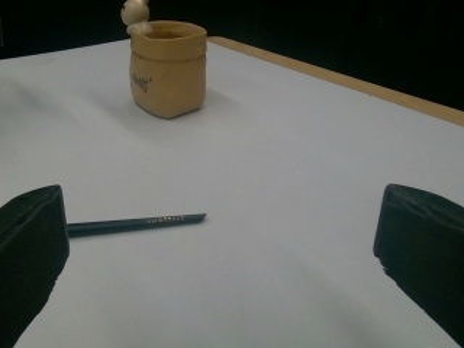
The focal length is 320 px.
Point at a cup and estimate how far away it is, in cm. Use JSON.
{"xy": [168, 51], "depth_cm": 28.0}
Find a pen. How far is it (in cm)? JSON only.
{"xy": [100, 228], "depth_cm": 19.3}
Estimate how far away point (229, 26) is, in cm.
133.0
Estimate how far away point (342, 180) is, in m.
0.241
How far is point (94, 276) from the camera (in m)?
0.169
